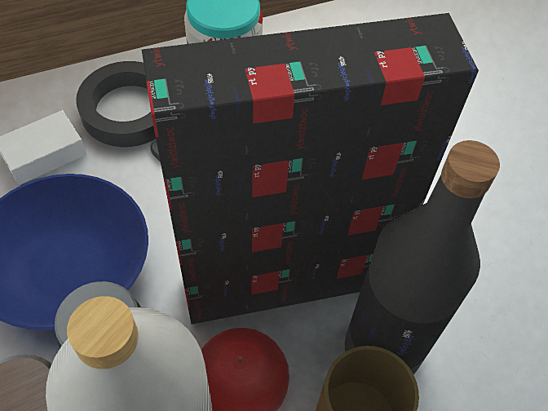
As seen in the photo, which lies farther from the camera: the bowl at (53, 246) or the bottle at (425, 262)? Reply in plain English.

Looks like the bowl.

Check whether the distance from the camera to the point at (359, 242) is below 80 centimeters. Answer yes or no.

Yes.

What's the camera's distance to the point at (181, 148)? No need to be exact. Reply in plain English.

The point at (181, 148) sits about 41 centimeters away.

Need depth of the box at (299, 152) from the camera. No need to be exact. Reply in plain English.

The depth is 44 centimeters.

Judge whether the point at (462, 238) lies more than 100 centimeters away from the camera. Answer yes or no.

No.

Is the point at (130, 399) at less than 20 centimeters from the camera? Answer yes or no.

No.

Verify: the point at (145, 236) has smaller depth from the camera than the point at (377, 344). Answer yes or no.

No.

